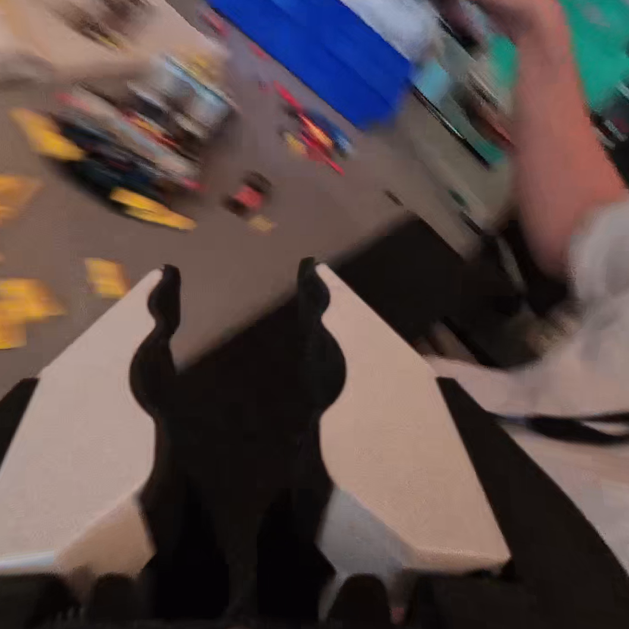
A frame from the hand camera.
Is point (453, 37) at a shallower depth than point (78, 332)?
no
Guess how far point (96, 202) is from the lens. Use inches. Number only.
11.8
Let me check the distance from point (167, 618) to point (453, 37). Use inches. Number only.
79.8
How far apart, point to point, are point (19, 354) and point (96, 202) in inches? Number only.
5.0
depth check: point (395, 588) beyond point (19, 354)?
no
Looking at this photo, what's the depth of point (541, 546) in inches? Number only.
2.7
I want to know how far point (167, 618) is from the camera. Use inches. Number only.
6.8
